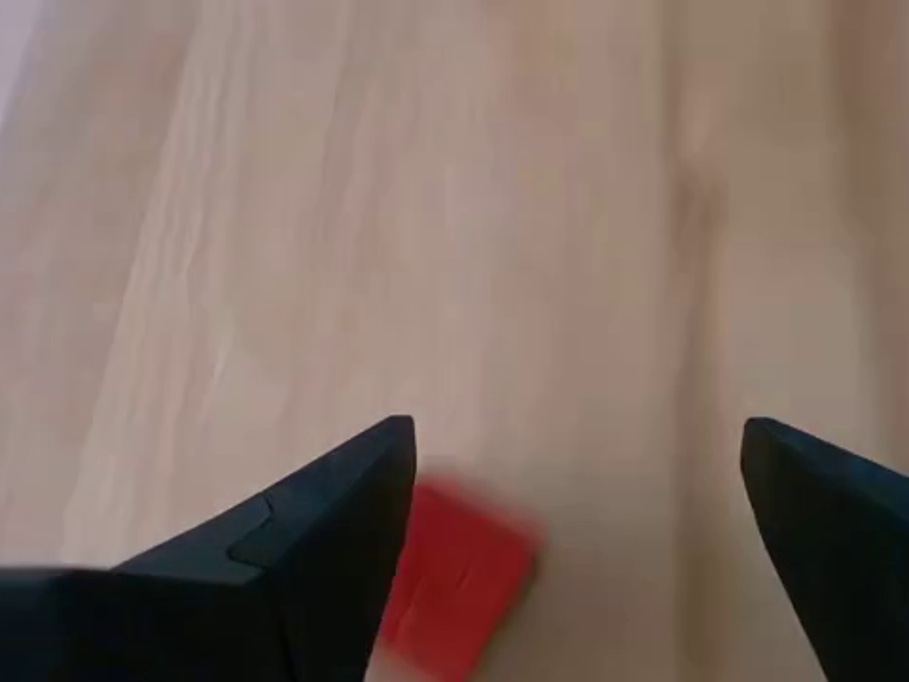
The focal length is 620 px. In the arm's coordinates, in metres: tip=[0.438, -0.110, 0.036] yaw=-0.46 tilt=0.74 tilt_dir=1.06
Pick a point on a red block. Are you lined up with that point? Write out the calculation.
Red block: pixel (468, 550)
Where the gripper would land if lowered vertically: (559, 488)
Error right in the picture ≈ -0.020 m
Error up in the picture ≈ -0.014 m
Picture right, in the arm's axes = (cos(yaw), sin(yaw)) = (cos(-0.46), sin(-0.46)) = (0.896, -0.444)
Picture up, in the arm's axes = (-sin(yaw), cos(yaw)) = (0.444, 0.896)
Move = error right · picture right + error up · picture up = -0.020 · (0.896, -0.444) + (-0.014) · (0.444, 0.896) = (-0.024, -0.004) m
New position = tip + move = (0.438, -0.110) + (-0.024, -0.004) = (0.414, -0.114) m
Distance to move = √((-0.024)² + (-0.004)²) = 0.024 m
Lined up (within 0.02 m)? 0.024 ≥ 0.02, so no
